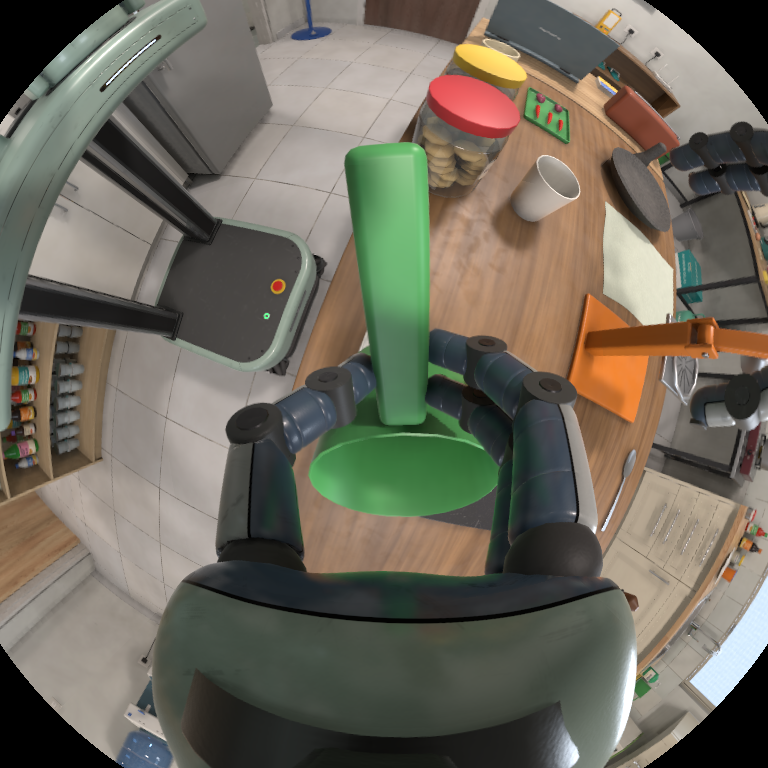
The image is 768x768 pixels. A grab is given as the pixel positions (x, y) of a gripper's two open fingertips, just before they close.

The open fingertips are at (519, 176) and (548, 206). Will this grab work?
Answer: No

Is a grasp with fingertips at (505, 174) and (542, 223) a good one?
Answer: No

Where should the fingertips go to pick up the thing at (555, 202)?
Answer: [[520, 169], [556, 215]]

